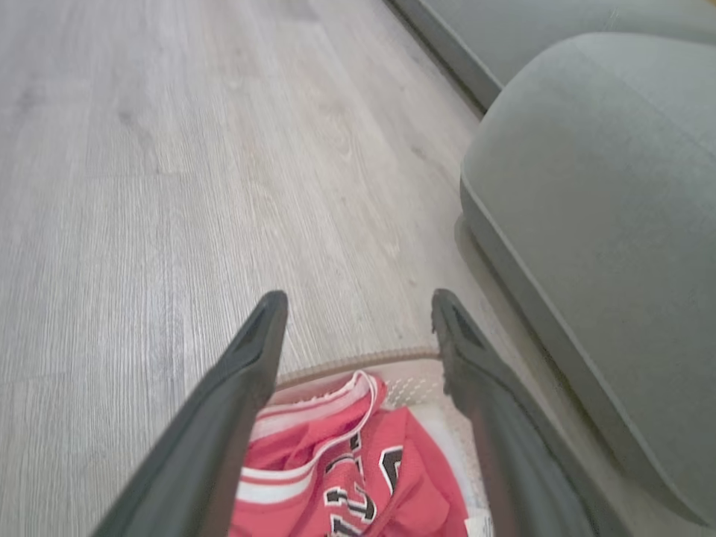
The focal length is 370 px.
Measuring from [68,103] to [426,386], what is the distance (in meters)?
0.78

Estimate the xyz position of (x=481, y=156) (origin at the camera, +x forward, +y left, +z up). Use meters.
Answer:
(0.518, -0.178, 0.163)

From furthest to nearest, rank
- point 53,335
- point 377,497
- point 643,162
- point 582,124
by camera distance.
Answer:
point 53,335, point 582,124, point 643,162, point 377,497

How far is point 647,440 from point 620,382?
0.06 m

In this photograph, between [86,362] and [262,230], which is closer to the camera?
[86,362]

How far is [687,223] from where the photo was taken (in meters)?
0.31

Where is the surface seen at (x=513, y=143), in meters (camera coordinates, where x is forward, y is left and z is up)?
(0.462, -0.201, 0.163)

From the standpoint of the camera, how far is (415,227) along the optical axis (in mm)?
648

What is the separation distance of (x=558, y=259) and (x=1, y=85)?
0.97m

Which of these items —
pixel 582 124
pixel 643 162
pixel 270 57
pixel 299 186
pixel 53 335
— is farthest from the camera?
pixel 270 57

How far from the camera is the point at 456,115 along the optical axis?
894 mm

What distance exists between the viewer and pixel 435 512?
1.071 ft

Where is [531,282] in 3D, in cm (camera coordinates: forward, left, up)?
(47.0, -22.6, -1.8)

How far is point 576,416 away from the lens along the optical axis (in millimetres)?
501

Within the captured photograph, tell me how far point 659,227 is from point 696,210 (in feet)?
0.10

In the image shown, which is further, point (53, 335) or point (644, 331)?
point (53, 335)

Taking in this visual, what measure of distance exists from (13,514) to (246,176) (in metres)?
0.51

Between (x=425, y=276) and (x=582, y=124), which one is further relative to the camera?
(x=425, y=276)

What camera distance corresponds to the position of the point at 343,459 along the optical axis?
285mm

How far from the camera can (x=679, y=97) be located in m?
0.34

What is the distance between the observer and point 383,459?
31.1 cm

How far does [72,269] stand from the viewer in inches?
18.93

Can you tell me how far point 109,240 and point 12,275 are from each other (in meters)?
0.12
